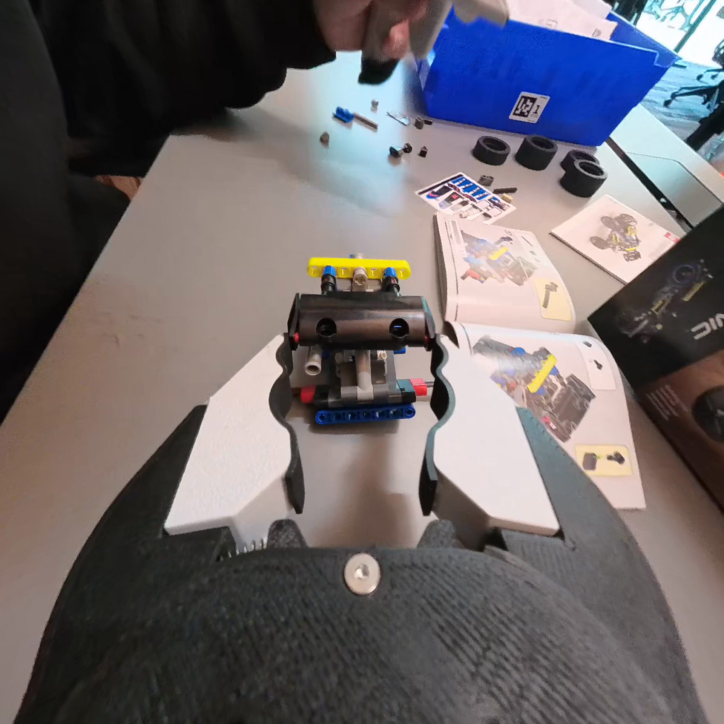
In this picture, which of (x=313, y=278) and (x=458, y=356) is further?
(x=313, y=278)

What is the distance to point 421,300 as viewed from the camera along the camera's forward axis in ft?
0.462

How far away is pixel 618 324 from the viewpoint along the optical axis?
22.8cm

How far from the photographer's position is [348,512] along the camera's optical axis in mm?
156

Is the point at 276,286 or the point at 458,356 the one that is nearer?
the point at 458,356

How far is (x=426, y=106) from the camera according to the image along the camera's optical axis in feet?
1.342

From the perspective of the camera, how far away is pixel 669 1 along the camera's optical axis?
3.714 metres

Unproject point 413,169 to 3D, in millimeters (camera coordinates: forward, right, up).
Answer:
(340, 58, 215)

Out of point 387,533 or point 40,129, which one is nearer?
point 387,533

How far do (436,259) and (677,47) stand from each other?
245.18 inches

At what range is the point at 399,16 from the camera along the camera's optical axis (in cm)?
22.8

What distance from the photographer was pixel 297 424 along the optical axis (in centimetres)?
17.6

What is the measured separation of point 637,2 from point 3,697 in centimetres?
392.5

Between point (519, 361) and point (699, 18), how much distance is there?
6256mm

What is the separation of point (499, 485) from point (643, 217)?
0.448 meters

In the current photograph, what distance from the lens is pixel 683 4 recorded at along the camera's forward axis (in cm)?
365.7

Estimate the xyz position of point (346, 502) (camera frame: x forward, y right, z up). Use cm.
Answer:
(15.8, -0.8, -7.3)

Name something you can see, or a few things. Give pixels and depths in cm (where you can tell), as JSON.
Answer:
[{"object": "black rubber tyres", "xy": [536, 152], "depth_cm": 36.6}, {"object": "blue plastic bin", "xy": [540, 70], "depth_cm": 36.9}, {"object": "small brick-built model", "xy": [358, 352]}, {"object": "grey table", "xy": [188, 243], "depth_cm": 23.5}]
